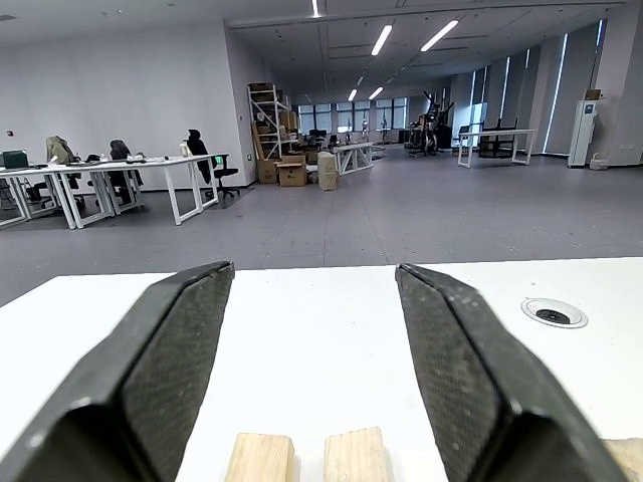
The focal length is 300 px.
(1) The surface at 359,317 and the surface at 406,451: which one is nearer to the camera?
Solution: The surface at 406,451
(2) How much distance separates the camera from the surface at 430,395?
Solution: ~7.5 centimeters
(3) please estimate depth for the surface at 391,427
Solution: ~21.5 centimeters
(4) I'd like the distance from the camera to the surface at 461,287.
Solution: ~7.1 centimeters
